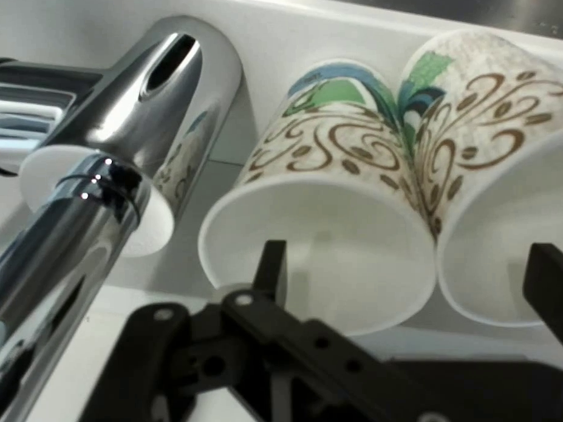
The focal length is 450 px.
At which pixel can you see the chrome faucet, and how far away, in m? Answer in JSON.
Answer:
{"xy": [172, 82], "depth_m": 0.193}

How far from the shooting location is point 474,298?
154 millimetres

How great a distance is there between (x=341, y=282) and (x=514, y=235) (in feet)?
0.243

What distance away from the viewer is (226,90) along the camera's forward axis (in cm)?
21.9

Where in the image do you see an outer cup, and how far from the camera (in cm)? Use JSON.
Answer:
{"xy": [494, 112], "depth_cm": 13.4}

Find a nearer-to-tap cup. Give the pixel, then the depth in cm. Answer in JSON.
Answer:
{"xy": [324, 143], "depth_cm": 15.1}

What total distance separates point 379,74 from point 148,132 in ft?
0.392

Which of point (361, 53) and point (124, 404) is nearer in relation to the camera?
point (124, 404)

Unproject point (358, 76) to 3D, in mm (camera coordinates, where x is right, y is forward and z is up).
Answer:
(36, 204, 62)

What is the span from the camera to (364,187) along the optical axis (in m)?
0.134

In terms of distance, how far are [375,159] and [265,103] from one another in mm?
112

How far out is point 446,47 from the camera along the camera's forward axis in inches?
7.46

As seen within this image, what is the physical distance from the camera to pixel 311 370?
0.275 ft

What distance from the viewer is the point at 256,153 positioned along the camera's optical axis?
0.555 ft

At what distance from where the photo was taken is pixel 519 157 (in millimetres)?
114

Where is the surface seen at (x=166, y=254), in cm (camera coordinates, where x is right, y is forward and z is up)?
(-5.6, 22.5, -2.1)

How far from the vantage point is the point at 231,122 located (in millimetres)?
258

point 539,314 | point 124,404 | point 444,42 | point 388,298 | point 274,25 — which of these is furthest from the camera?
point 274,25

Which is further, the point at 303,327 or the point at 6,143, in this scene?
the point at 6,143

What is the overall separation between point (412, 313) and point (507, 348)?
69mm
